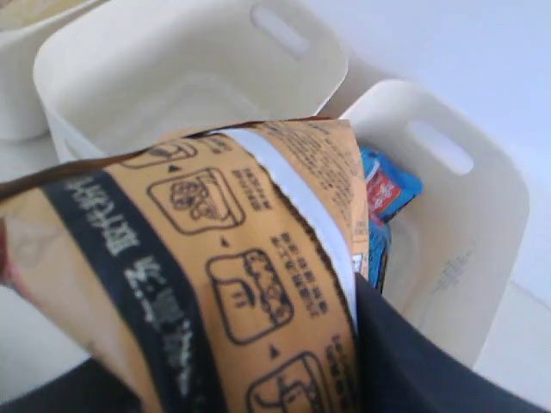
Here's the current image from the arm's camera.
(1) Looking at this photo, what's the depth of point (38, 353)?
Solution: about 33.3 centimetres
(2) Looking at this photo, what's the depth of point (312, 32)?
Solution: about 42.0 centimetres
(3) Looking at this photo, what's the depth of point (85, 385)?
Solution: about 6.4 centimetres
